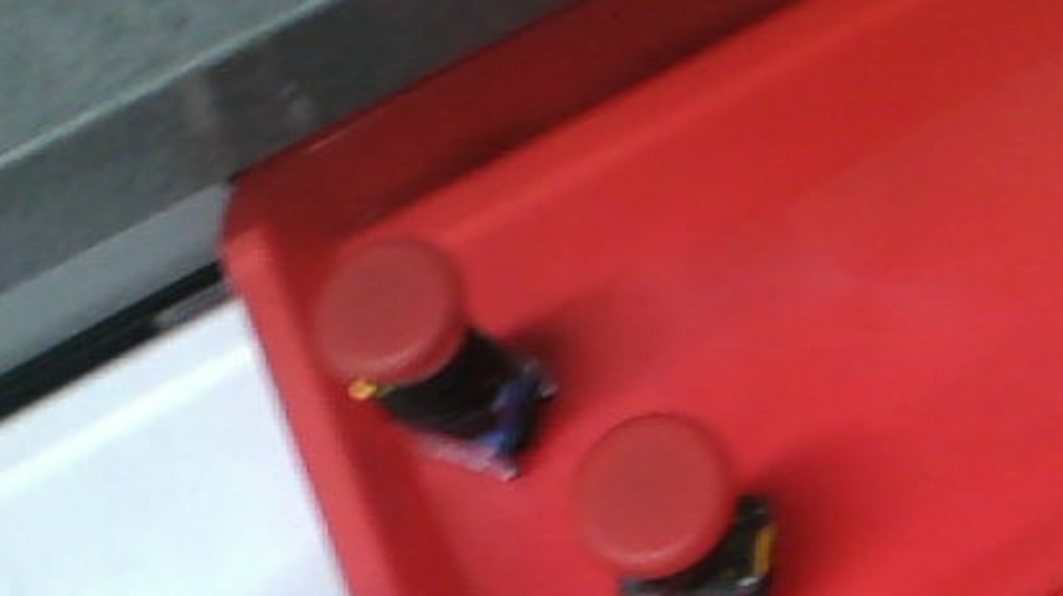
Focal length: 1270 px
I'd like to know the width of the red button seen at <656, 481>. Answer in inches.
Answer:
1.3 inches
